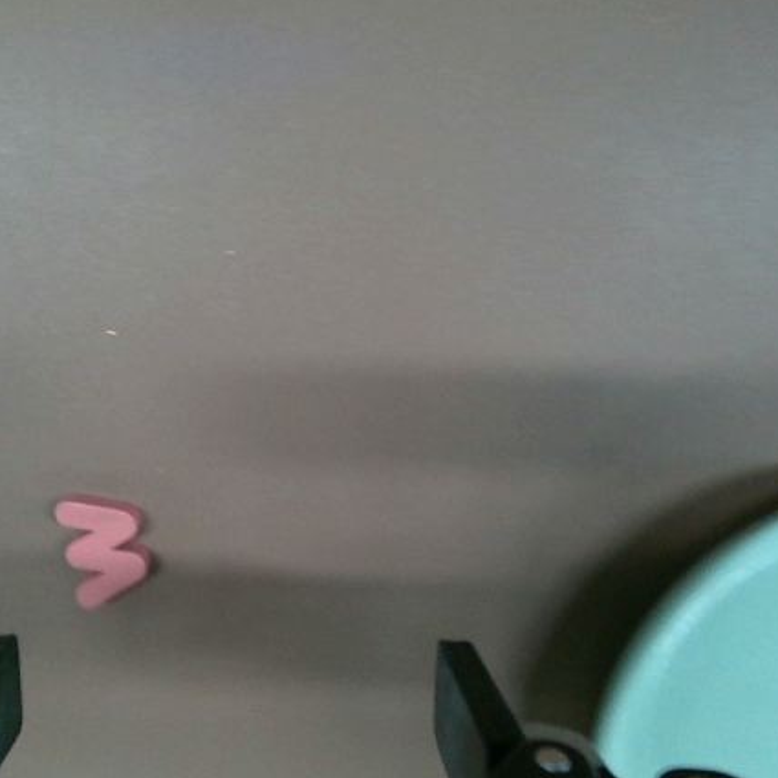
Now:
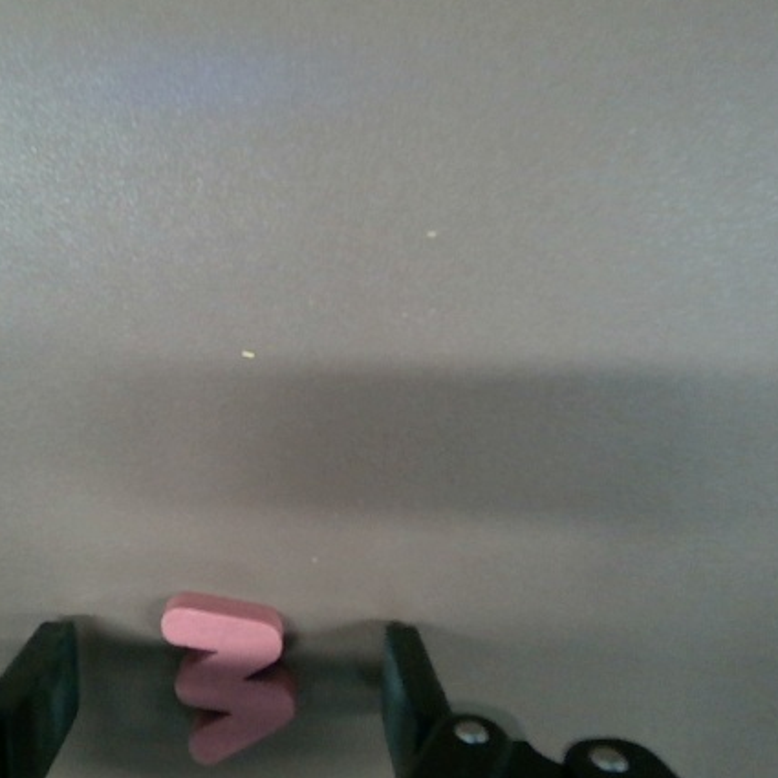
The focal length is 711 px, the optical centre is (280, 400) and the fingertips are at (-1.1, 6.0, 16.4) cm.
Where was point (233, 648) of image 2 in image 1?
[105, 529]
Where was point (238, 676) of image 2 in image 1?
[109, 547]
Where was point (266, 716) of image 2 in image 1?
[127, 573]
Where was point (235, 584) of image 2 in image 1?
[107, 487]
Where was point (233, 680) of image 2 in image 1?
[105, 550]
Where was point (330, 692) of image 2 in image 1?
[173, 559]
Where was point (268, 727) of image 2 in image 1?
[129, 581]
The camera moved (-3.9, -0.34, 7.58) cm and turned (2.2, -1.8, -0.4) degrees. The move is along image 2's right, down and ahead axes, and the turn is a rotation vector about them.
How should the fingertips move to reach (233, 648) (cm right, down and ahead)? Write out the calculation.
Match in image 1: (105, 529)
Lens distortion: small
Without the rotation = (105, 529) rotated by (-2.2, 1.8, 0.4) degrees = (126, 555)
Shift in x = 126 - 233 = -107 px
Pixels from centre = 126 - 280 = -154 px
Depth = (focal length * move right - pixels from centre * move ahead) / shift = (711 * (-3.9) - (-154) * 7.58) / (-107) = (-2772.9 - (-1167.32)) / (-107) = -1605.58 / (-107) = 15.0 cm
Right of the camera = (x - centre x) * depth / focal length = (233 - 280) * 15.0 / 711 = -1.0 cm
Down from the camera = (y - centre y) * depth / focal length = (648 - 400) * 15.0 / 711 = 5.2 cm
From the fingertips = (right, down, depth) - fingertips = (-1.0, 5.2, 15.0) - (-1.1, 6.0, 16.4) = (0.1, -0.8, -1.4) cm
If I closed now, would that point be between the fingertips? yes
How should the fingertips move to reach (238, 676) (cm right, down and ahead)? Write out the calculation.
Match in image 1: (109, 547)
Lens distortion: small
Without the rotation = (109, 547) rotated by (-2.2, 1.8, 0.4) degrees = (130, 573)
Shift in x = 130 - 238 = -108 px
Pixels from centre = 130 - 280 = -150 px
Depth = (focal length * move right - pixels from centre * move ahead) / shift = (711 * (-3.9) - (-150) * 7.58) / (-108) = (-2772.9 - (-1137)) / (-108) = -1635.9 / (-108) = 15.1 cm
Right of the camera = (x - centre x) * depth / focal length = (238 - 280) * 15.1 / 711 = -0.9 cm
Down from the camera = (y - centre y) * depth / focal length = (676 - 400) * 15.1 / 711 = 5.9 cm
From the fingertips = (right, down, depth) - fingertips = (-0.9, 5.9, 15.1) - (-1.1, 6.0, 16.4) = (0.2, -0.1, -1.3) cm
If I closed now, would that point be between the fingertips? yes
